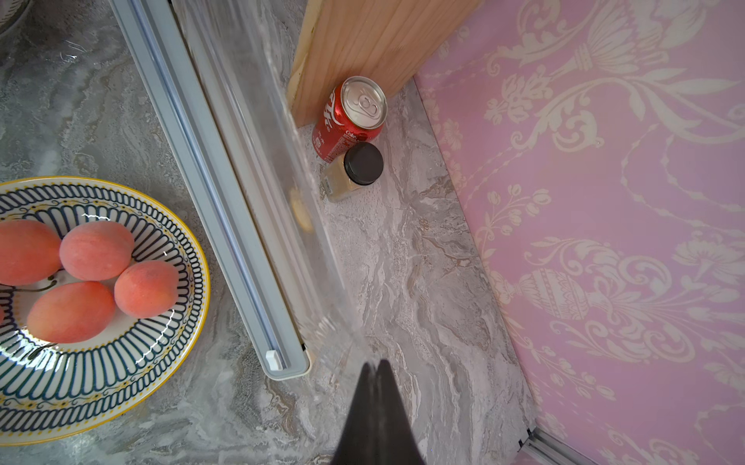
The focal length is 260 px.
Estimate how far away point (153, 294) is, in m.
0.24
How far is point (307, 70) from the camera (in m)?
0.24
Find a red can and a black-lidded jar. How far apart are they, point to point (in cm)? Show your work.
Red can: at (350, 123), depth ≈ 27.4 cm
Black-lidded jar: at (353, 171), depth ≈ 27.6 cm
Offset in the image plane ≈ 4.7 cm
Depth offset = 27.6 − 27.4 = 0.2 cm
Distance = √(offset in the image plane² + depth offset²) = √(4.7² + 0.2²) = 4.7 cm
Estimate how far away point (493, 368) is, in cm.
48.0
